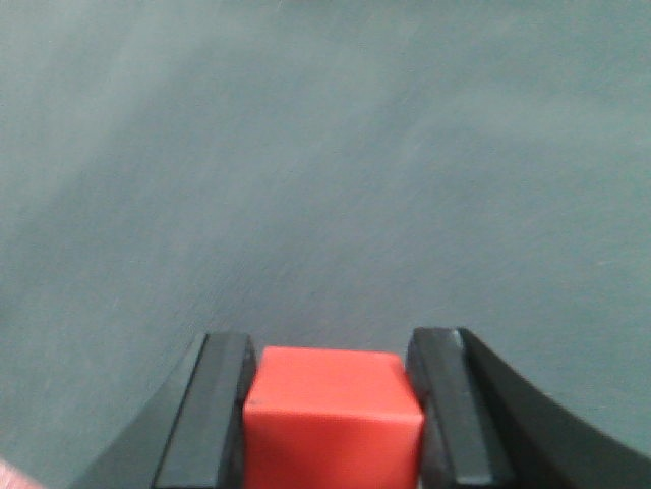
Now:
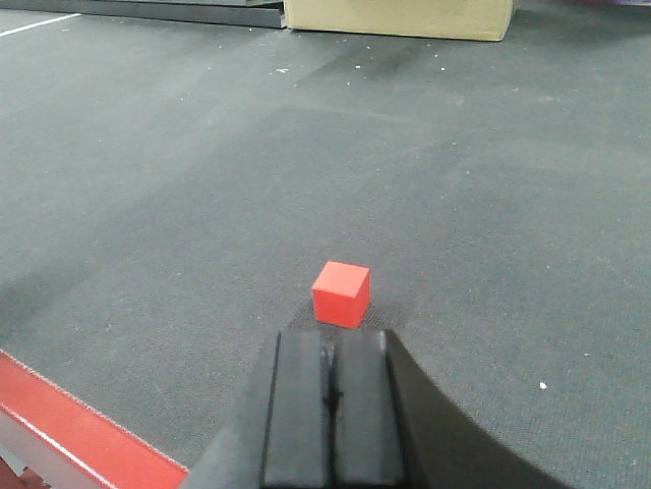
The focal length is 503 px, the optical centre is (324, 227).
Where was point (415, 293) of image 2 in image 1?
[370, 328]
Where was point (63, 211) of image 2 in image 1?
out of view
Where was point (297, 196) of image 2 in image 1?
[234, 190]
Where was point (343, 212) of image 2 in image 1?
[287, 213]
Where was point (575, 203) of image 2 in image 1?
[534, 189]
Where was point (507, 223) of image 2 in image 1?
[464, 222]
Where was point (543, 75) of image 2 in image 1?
out of view
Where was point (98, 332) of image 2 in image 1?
[28, 407]
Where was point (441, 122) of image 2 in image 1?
[392, 67]
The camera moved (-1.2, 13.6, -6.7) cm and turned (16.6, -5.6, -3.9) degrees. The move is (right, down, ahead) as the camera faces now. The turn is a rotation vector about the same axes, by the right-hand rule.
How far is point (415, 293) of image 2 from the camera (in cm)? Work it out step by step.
Same point in image 1: (370, 328)
Lens distortion: small
Corrected for the turn = (370, 328) rotated by (-16.6, 5.6, 3.9) degrees = (415, 502)
Disparity in y = 502 - 293 = 209 px
Pixels from centre = 502 - 227 = 275 px
Depth = (focal length · move down - pixels from centre · move ahead) / disparity = (503 · 13.6 - 275 · (-6.7)) / 209 = (6840.8 - (-1842.5)) / 209 = 8683.3 / 209 = 41.5 cm
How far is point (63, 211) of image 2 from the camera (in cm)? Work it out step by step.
Same point in image 1: out of view, so can't triangulate
Depth by eye ≈ 56.4 cm
